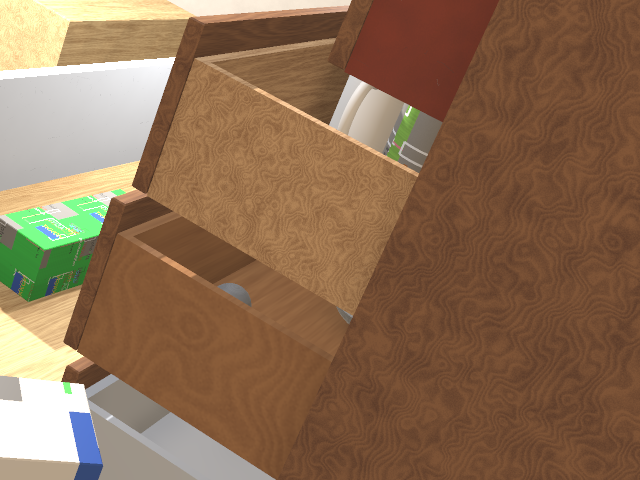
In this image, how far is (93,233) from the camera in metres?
1.105

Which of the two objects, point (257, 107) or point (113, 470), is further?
point (113, 470)

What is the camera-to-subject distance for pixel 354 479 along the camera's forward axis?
0.659m

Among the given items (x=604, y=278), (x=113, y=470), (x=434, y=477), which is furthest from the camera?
(x=113, y=470)

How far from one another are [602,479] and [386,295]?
0.164 m

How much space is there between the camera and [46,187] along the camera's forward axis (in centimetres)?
130.7

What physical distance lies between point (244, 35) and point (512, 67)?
219mm

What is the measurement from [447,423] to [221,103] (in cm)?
24.5

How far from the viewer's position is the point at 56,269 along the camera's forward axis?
1.072m

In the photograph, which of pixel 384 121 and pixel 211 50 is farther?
pixel 384 121

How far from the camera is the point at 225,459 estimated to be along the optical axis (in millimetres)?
931

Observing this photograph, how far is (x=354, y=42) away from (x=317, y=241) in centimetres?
12.7

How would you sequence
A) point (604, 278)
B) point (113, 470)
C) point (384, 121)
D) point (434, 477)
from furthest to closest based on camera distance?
point (384, 121) → point (113, 470) → point (434, 477) → point (604, 278)

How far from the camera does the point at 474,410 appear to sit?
0.614 m

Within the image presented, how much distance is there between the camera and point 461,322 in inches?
23.80

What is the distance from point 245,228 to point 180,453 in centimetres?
32.3

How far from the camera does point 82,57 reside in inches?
116.25

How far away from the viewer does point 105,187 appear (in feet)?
4.505

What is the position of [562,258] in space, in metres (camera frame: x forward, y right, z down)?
(0.572, 0.135, 0.010)

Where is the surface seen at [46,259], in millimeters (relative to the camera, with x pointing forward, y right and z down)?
(1046, -279, 20)

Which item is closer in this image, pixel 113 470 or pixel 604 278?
pixel 604 278

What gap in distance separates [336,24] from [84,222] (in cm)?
41.2

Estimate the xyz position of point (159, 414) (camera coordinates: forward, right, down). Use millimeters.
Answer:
(937, -147, 159)
